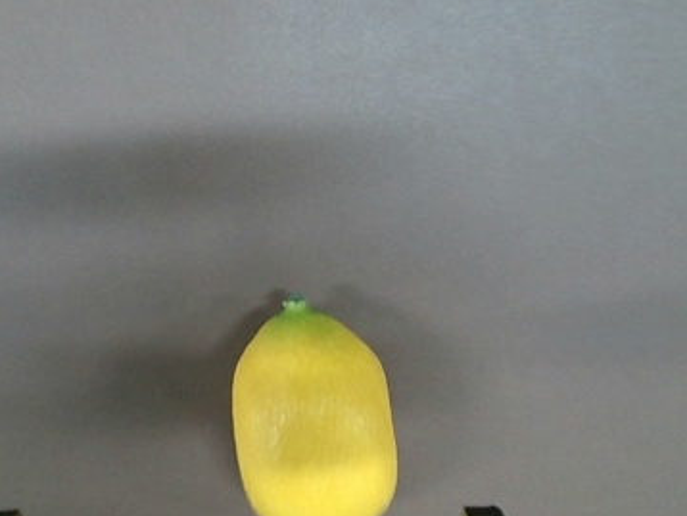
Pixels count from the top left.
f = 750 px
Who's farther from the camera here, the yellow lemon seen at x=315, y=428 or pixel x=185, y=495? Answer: pixel x=185, y=495
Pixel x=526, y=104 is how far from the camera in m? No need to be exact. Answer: 0.29 metres
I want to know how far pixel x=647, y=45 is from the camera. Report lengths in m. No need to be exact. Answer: 0.29 metres
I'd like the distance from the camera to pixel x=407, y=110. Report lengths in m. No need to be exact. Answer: 0.29 metres
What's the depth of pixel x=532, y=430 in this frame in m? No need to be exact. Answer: 0.32 metres
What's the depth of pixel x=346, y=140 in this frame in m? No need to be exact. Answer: 0.29 metres
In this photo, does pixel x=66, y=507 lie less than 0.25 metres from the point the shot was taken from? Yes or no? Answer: no
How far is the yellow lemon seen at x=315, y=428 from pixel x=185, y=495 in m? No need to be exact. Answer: 0.09 metres
